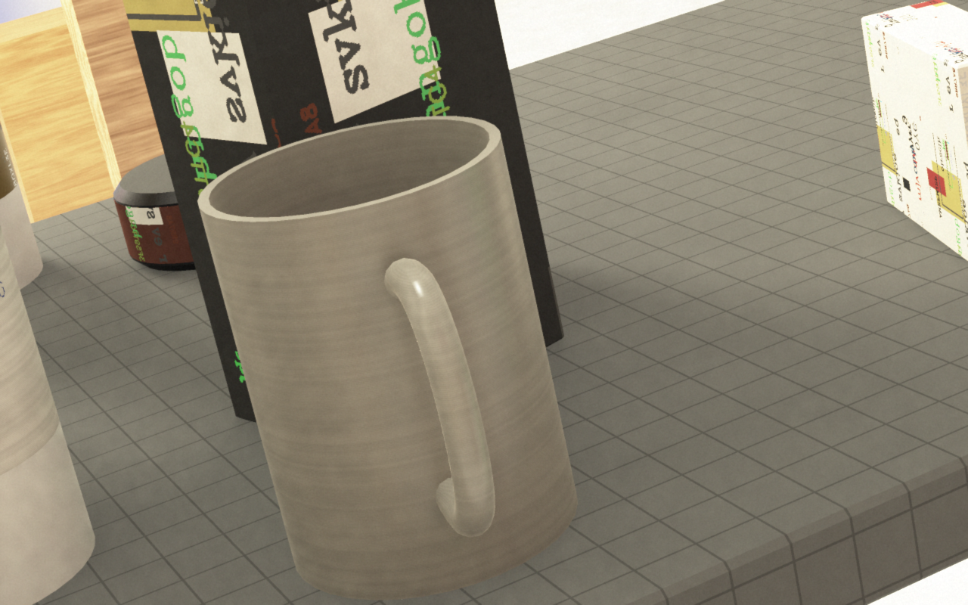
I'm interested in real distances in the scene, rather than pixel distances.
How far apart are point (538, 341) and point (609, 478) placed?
0.056 m

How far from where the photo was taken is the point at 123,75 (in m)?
2.564

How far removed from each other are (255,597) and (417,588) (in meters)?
0.049

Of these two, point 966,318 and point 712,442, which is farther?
point 966,318

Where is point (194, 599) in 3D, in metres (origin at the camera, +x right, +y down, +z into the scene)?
(-0.080, 0.082, 0.550)

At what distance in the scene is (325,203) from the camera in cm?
56.6

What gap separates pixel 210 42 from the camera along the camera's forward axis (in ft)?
1.948

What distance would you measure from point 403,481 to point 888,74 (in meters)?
0.277

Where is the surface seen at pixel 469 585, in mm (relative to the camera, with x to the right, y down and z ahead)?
(-4, 74, 524)

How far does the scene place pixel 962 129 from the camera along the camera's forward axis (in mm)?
637

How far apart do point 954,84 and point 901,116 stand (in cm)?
6.1

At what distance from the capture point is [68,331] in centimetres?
79.4

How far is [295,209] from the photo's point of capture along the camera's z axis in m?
0.562

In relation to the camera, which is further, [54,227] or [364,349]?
[54,227]

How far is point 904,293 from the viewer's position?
2.137 ft

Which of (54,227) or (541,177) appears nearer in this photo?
(541,177)

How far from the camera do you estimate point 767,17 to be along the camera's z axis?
3.434 ft
